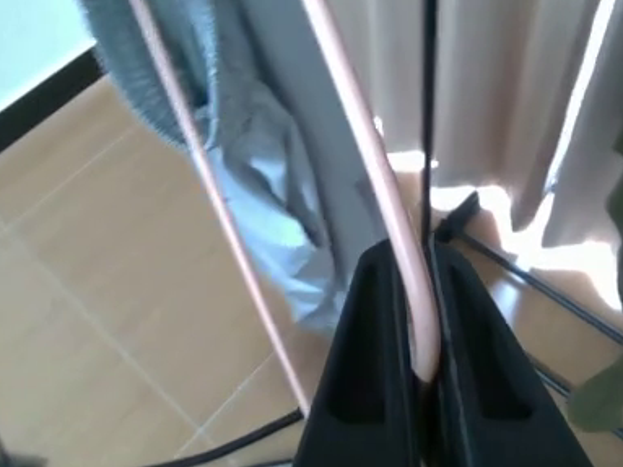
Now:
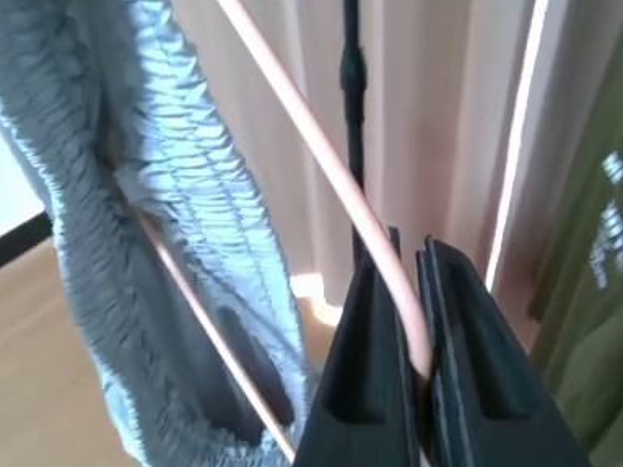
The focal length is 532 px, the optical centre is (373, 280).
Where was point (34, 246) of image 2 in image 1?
[89, 86]
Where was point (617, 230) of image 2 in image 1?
out of view
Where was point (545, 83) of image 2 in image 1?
out of view
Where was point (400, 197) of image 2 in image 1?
[478, 11]
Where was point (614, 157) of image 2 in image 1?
out of view
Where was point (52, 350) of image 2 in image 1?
[117, 191]
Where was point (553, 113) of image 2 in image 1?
out of view
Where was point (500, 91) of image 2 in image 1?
out of view
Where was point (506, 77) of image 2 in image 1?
out of view
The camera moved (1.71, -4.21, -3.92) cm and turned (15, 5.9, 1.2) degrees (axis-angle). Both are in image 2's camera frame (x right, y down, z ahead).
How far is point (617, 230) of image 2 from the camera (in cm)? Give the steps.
In image 1: out of view, so can't triangulate
Depth by eye ≈ 46.7 cm
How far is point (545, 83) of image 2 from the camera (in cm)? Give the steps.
In image 1: out of view, so can't triangulate
Depth by eye ≈ 62.2 cm
